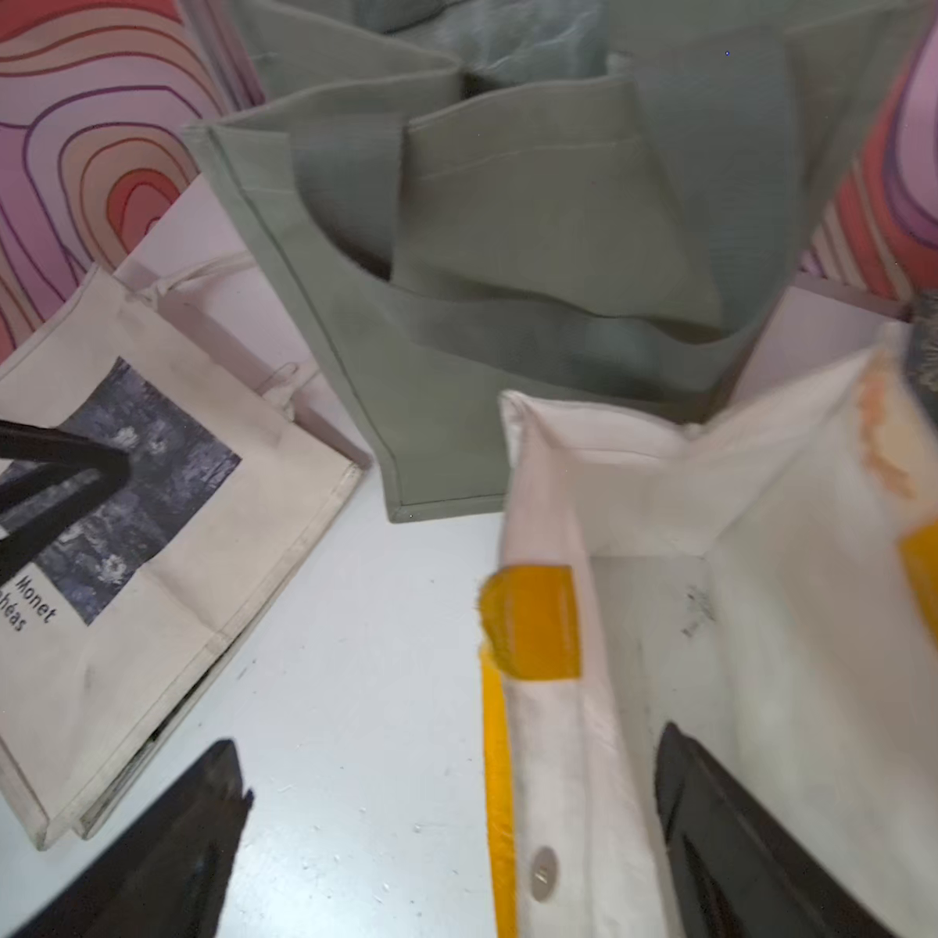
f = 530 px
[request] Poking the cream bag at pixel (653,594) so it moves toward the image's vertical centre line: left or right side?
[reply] Right
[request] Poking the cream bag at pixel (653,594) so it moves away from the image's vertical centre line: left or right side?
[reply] Left
